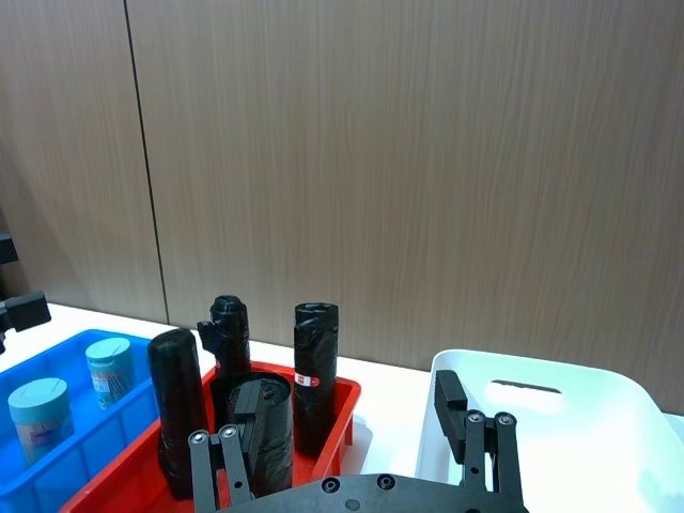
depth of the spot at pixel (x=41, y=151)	0.71 metres
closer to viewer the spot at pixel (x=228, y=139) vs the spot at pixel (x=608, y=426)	The spot at pixel (x=608, y=426)
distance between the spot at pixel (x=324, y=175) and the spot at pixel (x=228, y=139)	0.15 metres
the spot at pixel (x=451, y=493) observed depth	0.10 metres
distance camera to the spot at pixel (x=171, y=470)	0.39 metres
